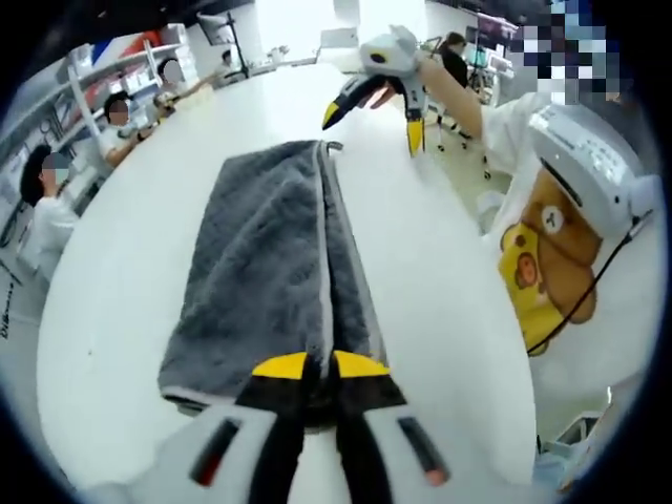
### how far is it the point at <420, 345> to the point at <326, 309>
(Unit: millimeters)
83

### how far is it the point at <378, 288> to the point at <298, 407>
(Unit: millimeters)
123

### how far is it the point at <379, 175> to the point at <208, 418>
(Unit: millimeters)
251

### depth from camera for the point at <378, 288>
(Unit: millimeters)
174

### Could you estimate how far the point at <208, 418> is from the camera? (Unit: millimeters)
49

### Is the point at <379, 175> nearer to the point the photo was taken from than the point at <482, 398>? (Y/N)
N

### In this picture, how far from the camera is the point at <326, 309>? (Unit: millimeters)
133

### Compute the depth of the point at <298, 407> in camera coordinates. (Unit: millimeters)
65

